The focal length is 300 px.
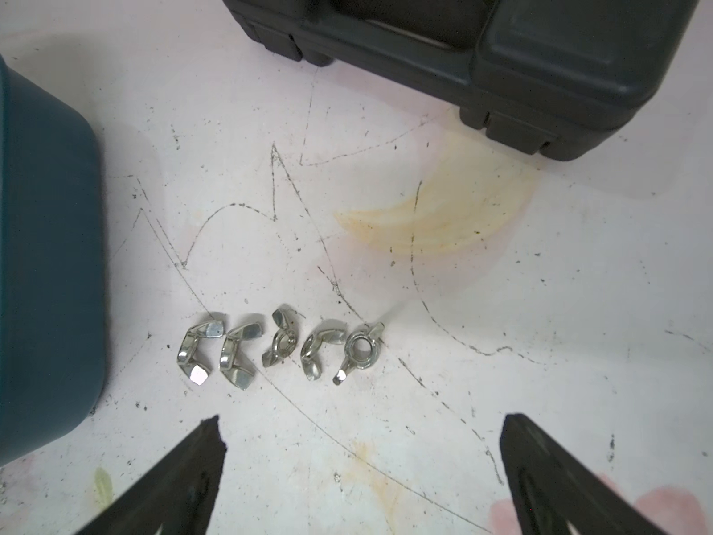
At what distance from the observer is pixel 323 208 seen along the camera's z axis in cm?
19.5

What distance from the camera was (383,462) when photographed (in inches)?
6.85

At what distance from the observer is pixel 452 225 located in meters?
0.179

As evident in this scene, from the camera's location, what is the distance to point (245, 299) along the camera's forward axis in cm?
19.9

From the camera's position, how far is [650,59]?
109 millimetres

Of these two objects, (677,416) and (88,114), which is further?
(88,114)

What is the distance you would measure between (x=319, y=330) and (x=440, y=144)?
130 millimetres

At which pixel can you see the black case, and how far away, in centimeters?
[539, 55], 11.7 centimeters

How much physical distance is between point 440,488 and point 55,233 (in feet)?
0.868

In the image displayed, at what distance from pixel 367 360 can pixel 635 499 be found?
14.8cm

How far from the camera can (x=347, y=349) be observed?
178 millimetres

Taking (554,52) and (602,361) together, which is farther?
(602,361)

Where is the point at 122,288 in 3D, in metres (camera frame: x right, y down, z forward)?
(-0.167, 0.014, 0.217)

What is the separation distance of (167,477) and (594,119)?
0.187m

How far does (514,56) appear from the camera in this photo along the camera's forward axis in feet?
0.395

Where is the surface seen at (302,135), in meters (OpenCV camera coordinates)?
(-0.036, -0.083, 0.202)

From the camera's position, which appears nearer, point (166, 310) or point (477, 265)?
point (477, 265)

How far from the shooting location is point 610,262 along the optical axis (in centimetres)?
16.2
